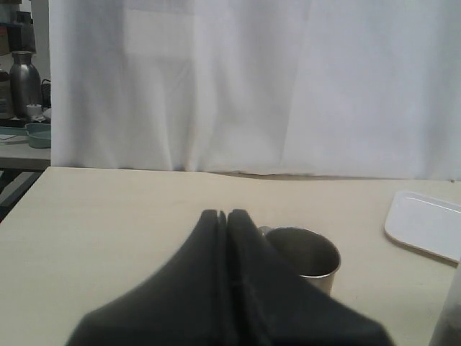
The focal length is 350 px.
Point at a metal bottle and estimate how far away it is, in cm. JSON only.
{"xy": [26, 90], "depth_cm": 100.3}
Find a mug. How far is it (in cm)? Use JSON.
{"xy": [310, 252], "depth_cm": 40.8}
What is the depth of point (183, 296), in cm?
6.5
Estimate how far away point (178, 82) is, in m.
0.658
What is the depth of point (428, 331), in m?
0.389
